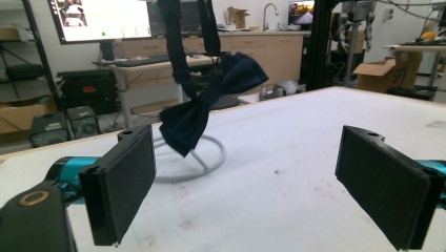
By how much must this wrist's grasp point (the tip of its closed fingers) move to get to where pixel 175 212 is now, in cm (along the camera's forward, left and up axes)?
(10.8, 5.6, -7.7)

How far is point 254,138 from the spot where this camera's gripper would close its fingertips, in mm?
269

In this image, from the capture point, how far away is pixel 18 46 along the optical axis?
228.2 centimetres

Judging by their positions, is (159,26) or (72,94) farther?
(72,94)

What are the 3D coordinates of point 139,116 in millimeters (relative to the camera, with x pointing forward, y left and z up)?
(2463, 905, 97)

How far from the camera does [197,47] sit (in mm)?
2638

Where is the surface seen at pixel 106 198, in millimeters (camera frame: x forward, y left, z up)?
(63, 32, -20)

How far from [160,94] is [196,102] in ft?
5.840

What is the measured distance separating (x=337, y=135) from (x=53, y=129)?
1382 mm

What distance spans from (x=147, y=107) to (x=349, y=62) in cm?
275.8

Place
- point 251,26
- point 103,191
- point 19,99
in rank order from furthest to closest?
point 251,26 > point 19,99 > point 103,191

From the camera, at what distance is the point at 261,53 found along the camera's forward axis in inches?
122.92

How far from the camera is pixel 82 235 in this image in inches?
7.73

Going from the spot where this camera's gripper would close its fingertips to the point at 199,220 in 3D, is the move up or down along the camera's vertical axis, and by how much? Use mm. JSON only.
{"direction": "down", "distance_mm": 80}

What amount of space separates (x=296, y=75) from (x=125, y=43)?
252.6 cm

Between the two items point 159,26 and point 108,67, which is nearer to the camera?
point 108,67

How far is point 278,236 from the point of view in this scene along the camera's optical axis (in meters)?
0.191

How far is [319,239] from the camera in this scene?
18.7cm

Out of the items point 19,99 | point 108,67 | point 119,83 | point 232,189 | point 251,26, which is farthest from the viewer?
point 251,26

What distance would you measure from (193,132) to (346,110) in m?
0.399

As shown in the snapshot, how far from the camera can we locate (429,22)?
9.329ft

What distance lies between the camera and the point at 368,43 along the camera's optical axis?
3.251 m

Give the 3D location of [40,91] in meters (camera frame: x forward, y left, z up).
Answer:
(2.378, 1.919, 0.371)

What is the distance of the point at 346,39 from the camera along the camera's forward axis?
3216 mm

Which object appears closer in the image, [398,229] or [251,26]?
[398,229]

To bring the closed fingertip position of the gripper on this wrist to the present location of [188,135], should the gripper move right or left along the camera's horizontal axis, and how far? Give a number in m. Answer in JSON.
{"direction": "left", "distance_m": 0.047}

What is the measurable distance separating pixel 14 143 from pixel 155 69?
59.14 inches
